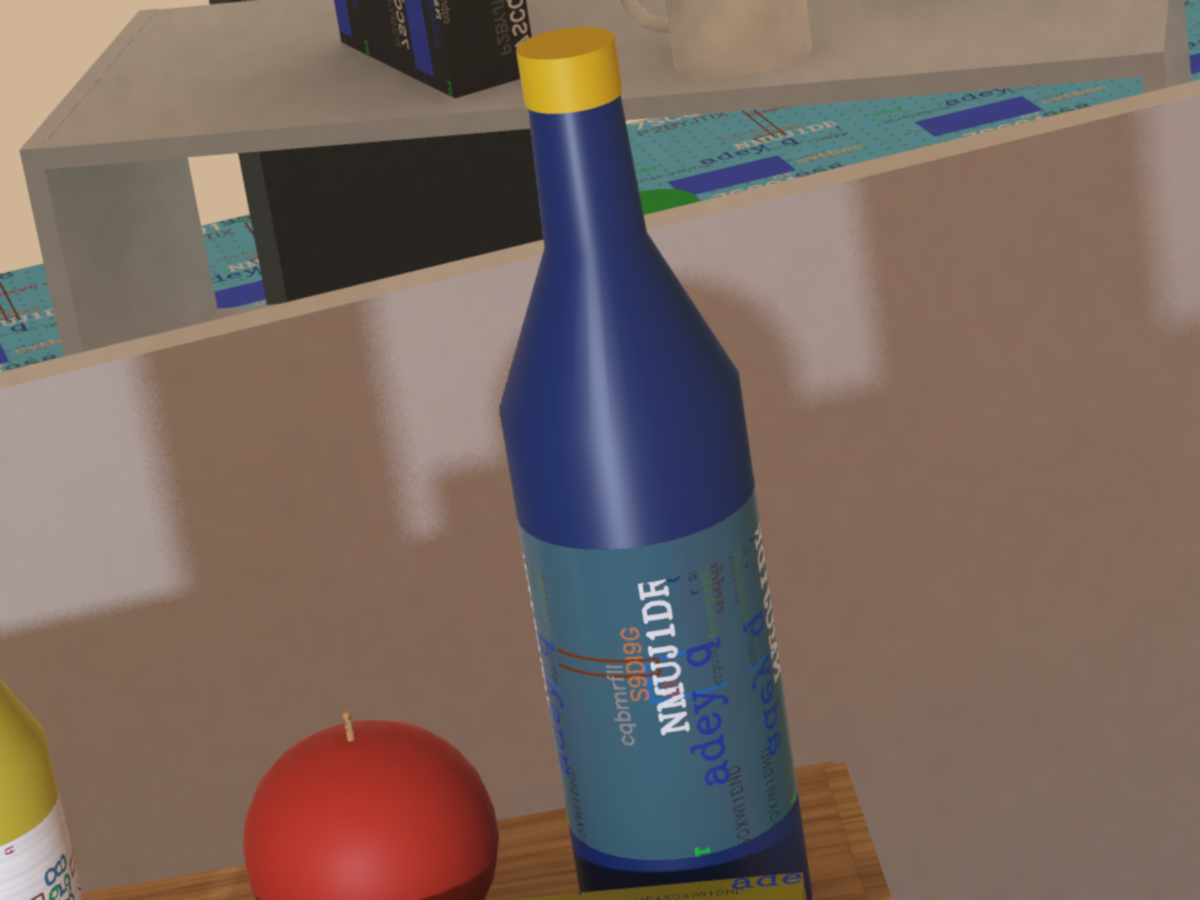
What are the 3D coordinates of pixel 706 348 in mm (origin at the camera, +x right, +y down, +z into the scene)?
(33, -31, 1196)

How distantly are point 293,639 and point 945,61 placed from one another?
794 mm

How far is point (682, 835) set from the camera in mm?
1233

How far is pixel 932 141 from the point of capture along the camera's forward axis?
5795mm

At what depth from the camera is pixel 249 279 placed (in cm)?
567.3

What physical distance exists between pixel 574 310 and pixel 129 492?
0.58 meters

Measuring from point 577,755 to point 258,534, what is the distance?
1.766 ft

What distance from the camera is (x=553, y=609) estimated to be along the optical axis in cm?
121.7

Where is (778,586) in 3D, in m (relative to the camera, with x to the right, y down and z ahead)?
(0.085, 0.065, 1.840)

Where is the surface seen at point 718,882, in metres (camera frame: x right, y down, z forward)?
(0.037, 0.136, 1.224)

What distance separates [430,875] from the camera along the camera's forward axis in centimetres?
124.3

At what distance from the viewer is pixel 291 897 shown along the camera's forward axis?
1.25 m

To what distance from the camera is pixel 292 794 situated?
49.21 inches

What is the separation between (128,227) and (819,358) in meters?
0.97

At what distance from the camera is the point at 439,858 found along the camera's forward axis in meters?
1.24

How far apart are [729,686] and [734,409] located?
0.09 m

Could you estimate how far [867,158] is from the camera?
18.922 ft

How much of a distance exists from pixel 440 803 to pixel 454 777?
0.01m

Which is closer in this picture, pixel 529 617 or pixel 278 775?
pixel 278 775

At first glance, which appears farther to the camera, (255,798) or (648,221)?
(648,221)

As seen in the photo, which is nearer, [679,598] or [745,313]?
[679,598]
